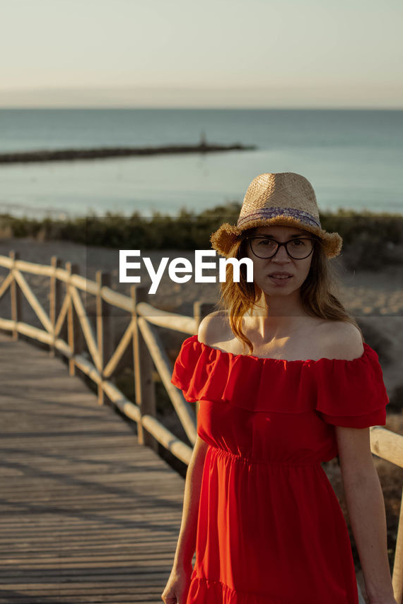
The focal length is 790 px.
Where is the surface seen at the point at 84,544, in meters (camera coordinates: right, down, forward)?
(-0.62, 1.29, 4.26)

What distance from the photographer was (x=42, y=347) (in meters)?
11.5

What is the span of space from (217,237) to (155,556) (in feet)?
8.35

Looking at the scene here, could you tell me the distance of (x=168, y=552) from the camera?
13.7 feet

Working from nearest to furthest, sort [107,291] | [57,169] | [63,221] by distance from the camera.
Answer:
[107,291] → [63,221] → [57,169]

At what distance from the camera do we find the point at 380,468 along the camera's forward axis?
22.8 feet

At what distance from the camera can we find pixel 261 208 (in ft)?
6.49

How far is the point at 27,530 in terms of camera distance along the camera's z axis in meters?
4.41

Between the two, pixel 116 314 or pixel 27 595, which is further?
pixel 116 314

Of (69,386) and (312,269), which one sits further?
(69,386)

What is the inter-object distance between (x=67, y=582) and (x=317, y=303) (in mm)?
2434

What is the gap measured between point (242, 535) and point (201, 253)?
1544 millimetres

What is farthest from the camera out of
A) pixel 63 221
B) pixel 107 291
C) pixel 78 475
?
pixel 63 221

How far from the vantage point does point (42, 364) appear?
28.6 ft

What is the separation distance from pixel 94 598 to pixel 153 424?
2.16 meters

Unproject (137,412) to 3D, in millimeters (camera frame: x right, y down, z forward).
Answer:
(-488, 843, 6051)

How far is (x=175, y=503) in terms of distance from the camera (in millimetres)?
4835

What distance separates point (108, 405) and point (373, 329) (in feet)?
27.5

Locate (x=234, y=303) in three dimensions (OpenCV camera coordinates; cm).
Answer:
(9, 0, 208)

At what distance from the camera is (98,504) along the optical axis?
15.8 feet

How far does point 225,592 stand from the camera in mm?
2028

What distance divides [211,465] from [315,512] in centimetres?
30

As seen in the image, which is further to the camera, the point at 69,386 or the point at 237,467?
the point at 69,386
